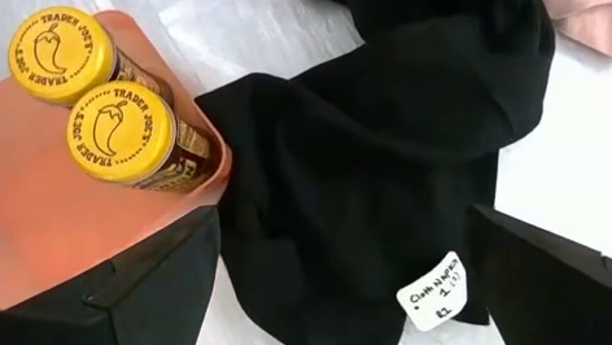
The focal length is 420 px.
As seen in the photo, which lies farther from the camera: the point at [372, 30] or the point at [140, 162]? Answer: the point at [372, 30]
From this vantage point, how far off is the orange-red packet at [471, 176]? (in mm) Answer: This image doesn't seem to have an orange-red packet in it.
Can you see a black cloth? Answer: yes
